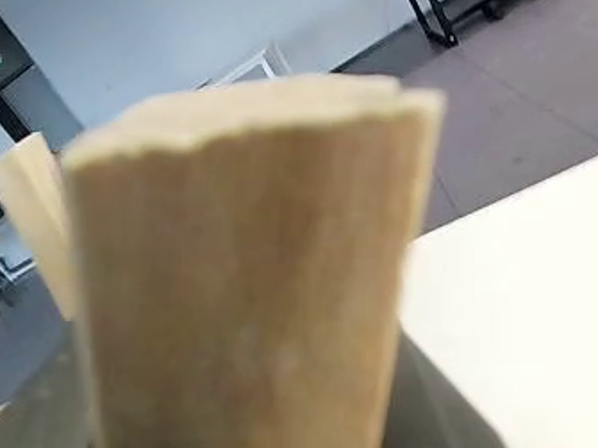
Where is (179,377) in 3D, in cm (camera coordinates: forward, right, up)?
(5.2, -1.2, -1.5)

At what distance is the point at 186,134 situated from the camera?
44 mm

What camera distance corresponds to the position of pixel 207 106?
5.2cm

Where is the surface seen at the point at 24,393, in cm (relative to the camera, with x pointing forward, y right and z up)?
(7.0, -3.7, -2.3)

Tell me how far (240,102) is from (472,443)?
0.158ft

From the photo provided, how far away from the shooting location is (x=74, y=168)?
43 mm

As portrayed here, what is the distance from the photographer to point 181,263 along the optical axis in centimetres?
4.7

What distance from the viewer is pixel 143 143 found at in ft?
0.143

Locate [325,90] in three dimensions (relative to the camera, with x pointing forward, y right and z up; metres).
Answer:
(0.055, 0.003, 0.013)

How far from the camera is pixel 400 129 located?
1.84 inches

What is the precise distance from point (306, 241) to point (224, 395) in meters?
0.018

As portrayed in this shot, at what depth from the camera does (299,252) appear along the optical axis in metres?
0.049

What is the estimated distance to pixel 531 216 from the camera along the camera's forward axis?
0.395 metres

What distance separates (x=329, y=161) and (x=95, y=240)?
2.1 centimetres

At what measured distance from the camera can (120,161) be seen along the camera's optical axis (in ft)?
0.142

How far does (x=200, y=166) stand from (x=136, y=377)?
0.022 meters

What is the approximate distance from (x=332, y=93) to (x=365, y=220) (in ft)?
0.042
